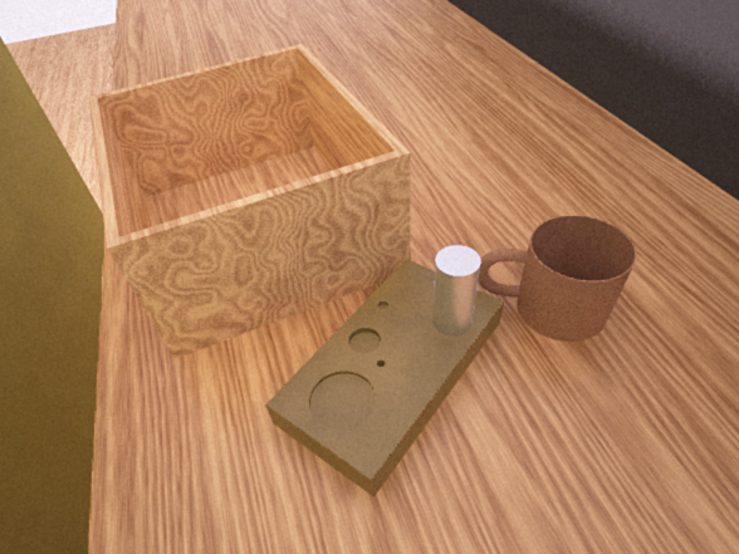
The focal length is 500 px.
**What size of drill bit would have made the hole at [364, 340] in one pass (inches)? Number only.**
1.0

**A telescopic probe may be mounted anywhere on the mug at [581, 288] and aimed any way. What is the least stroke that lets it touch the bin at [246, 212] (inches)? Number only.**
2.5

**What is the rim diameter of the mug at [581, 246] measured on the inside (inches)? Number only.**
2.8

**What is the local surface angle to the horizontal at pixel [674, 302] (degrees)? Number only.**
0

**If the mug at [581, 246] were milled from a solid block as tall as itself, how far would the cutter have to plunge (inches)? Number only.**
2.6

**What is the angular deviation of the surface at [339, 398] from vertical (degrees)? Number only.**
90

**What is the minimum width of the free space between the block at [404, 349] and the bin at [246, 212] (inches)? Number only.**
0.3

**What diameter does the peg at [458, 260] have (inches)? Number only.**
1.2

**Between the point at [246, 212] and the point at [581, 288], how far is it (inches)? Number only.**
9.5

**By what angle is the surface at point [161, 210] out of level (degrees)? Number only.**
0

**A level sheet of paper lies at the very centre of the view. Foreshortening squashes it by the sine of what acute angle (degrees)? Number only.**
45

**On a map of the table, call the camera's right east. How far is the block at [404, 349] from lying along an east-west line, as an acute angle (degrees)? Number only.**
53

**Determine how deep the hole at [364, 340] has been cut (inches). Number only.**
0.2

